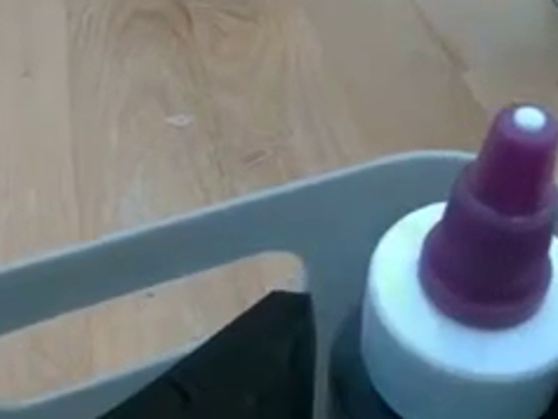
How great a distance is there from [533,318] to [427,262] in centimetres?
1.3

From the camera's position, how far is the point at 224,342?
8.5 cm

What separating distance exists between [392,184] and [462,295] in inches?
2.18

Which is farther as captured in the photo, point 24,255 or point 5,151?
point 5,151

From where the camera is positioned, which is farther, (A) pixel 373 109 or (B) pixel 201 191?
(A) pixel 373 109

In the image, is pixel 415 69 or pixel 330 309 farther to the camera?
pixel 415 69

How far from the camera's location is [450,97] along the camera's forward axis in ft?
0.90

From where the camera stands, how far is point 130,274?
0.408 ft

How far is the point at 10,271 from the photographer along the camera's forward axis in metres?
0.12

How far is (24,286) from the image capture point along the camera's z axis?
0.12 meters

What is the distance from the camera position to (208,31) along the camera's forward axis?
0.30 m

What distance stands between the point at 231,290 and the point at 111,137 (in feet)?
0.25

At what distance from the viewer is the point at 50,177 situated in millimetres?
244

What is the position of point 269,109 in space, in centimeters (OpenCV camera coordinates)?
(-0.3, -3.5, 26.7)

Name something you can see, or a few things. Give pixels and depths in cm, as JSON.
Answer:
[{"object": "dark food coloring bottle", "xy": [476, 316], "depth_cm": 8.1}]

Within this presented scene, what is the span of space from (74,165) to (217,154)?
0.04 m

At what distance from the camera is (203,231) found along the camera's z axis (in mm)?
126

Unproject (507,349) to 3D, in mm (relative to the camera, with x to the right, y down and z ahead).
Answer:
(25, 15, 81)
